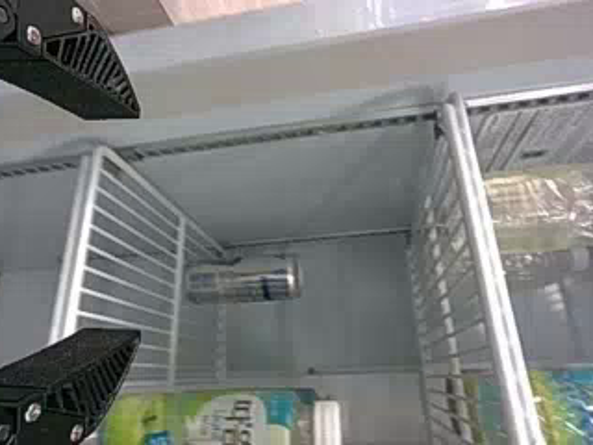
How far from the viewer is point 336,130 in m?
0.339

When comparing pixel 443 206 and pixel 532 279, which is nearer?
pixel 443 206

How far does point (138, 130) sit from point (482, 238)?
10.49 inches

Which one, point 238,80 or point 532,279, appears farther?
point 532,279

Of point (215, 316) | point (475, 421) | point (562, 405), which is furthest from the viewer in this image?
point (215, 316)

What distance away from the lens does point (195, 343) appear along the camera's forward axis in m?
0.513

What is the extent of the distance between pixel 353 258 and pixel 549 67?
38.0cm

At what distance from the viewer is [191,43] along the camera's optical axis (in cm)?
26.3

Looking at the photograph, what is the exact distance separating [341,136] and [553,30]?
15.9 centimetres

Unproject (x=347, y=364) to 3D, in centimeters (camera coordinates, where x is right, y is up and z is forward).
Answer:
(7.1, -20.0, 56.9)

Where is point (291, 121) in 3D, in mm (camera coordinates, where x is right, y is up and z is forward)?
(-4, 82, 327)

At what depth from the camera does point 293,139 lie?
0.348 metres

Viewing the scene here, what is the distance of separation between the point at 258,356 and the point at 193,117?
1.286 ft

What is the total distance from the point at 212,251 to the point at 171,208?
0.146m

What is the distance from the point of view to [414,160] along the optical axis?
0.394 meters

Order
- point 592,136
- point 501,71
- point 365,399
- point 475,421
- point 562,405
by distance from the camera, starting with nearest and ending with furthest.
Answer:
point 562,405 → point 501,71 → point 475,421 → point 592,136 → point 365,399

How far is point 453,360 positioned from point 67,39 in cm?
37.7

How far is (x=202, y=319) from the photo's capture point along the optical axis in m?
0.546

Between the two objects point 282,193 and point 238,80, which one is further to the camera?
point 282,193

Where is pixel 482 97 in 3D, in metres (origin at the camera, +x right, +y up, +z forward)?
(0.141, 0.095, 0.309)

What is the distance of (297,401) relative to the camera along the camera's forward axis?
29.7 cm

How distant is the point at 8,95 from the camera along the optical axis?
27.9 cm

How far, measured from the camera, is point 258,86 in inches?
11.24
